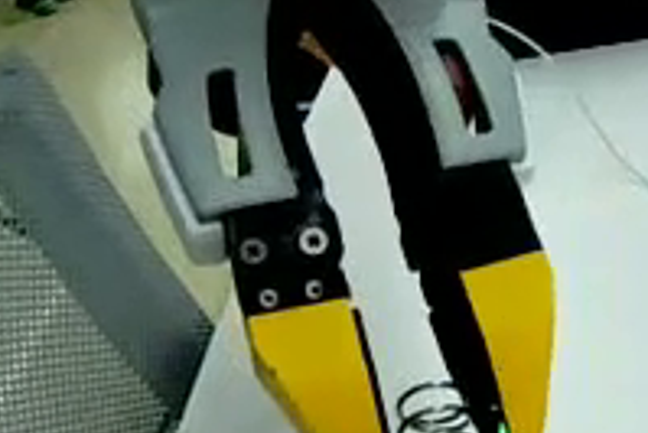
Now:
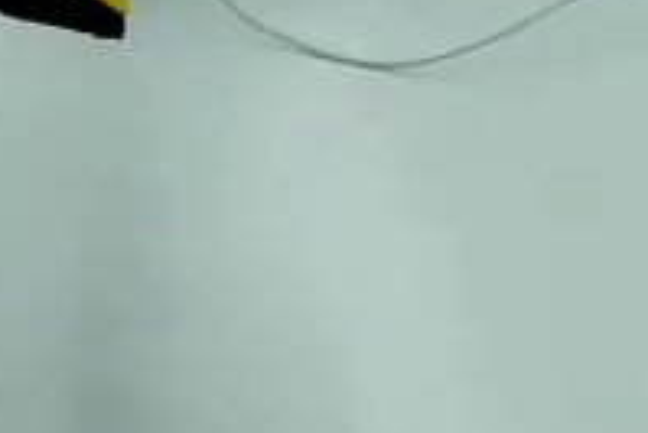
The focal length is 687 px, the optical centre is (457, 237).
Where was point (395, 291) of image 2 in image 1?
out of view
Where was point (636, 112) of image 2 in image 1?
out of view
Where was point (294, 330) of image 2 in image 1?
[647, 391]
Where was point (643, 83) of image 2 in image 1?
out of view
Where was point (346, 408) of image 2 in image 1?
out of view
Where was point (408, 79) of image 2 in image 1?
out of view
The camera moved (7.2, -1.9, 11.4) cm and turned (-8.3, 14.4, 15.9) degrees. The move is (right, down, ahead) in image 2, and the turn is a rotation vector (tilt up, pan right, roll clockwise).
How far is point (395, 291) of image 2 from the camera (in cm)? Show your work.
Match in image 1: out of view, so can't triangulate
Estimated depth ≈ 22.6 cm
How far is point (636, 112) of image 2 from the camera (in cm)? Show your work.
Match in image 1: out of view, so can't triangulate
Estimated depth ≈ 30.2 cm
